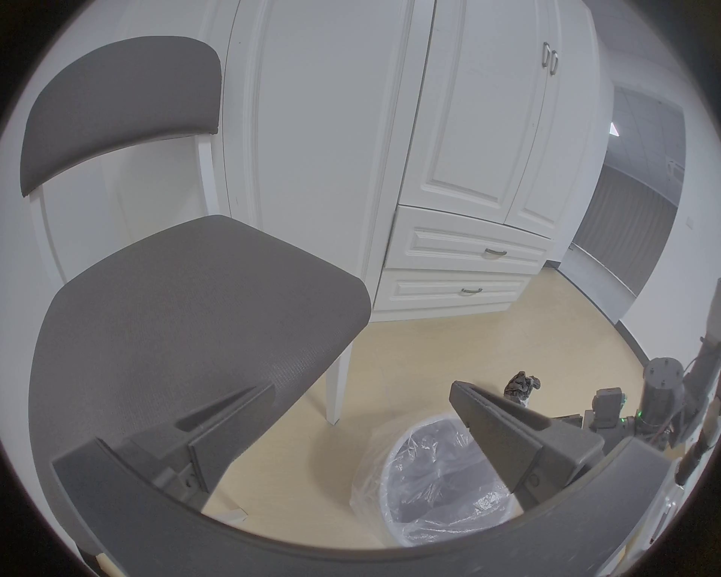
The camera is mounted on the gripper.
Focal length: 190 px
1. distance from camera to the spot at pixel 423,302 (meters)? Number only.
0.701
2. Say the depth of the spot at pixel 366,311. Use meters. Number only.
0.169
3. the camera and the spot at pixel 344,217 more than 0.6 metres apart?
no
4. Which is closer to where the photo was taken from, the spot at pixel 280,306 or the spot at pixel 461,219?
spot at pixel 280,306
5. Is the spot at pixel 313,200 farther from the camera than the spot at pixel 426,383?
no
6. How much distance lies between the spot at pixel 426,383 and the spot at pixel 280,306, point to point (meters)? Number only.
0.571
